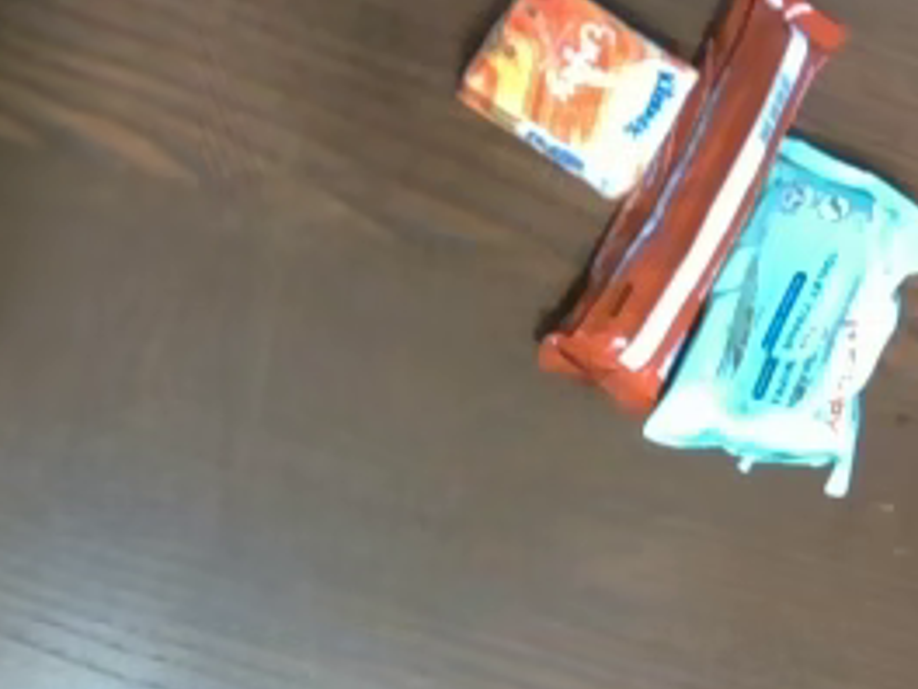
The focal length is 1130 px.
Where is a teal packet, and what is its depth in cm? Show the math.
Pixel: (804, 301)
Edge pixels: (744, 466), (883, 181)
Size in the image = √((883 - 744)² + (466 - 181)²) = 317 px
Physical size ≈ 11.9 cm
Depth = focal length · physical size / size in the image = 1130 · 11.9 / 317 = 42.4 cm
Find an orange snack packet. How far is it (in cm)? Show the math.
Pixel: (617, 339)
Edge pixels: (650, 167), (746, 217)
Size in the image = √((746 - 650)² + (217 - 167)²) = 108 px
Physical size ≈ 4.0 cm
Depth = focal length · physical size / size in the image = 1130 · 4.0 / 108 = 41.9 cm
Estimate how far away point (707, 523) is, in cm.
44.0
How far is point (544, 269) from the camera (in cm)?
43.9
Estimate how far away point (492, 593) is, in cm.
42.7
